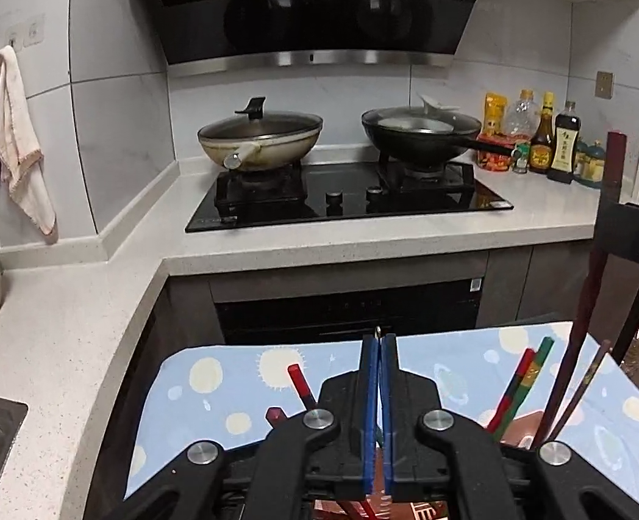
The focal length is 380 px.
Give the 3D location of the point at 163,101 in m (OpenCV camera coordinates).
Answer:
(-0.511, -0.487, 1.039)

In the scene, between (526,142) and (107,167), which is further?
(526,142)

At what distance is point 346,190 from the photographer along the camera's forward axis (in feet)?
3.087

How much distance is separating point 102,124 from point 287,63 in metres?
0.590

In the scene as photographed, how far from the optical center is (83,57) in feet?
1.808

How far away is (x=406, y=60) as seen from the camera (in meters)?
1.023

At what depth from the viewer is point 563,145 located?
37.17 inches

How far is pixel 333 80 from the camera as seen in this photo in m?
1.099

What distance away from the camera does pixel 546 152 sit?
1.019m

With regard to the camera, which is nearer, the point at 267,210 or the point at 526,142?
the point at 267,210

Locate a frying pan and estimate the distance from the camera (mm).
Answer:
(421, 132), 823 mm

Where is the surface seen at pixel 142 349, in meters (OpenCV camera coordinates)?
(-0.289, 0.143, 0.548)

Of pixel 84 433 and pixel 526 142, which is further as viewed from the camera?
pixel 526 142

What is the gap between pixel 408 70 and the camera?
1091 mm

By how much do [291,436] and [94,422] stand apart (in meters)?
0.429

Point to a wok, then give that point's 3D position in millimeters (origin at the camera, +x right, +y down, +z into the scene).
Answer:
(256,144), at (-144, -251, 793)

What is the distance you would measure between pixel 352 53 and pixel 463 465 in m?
1.146

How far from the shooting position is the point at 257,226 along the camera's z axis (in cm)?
79.2

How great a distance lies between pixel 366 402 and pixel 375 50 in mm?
1130
